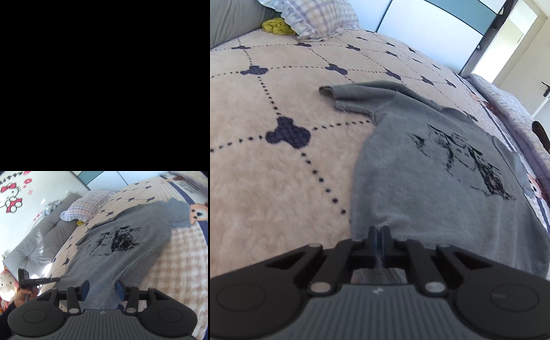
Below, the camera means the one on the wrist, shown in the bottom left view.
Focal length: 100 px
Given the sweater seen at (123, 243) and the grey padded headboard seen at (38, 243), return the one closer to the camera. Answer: the sweater
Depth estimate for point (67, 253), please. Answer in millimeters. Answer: 661 mm
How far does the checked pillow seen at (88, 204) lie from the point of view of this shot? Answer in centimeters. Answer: 91.4 cm
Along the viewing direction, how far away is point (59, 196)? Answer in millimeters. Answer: 1225 mm
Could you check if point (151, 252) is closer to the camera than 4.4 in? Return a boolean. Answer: false
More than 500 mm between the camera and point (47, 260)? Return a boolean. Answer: true
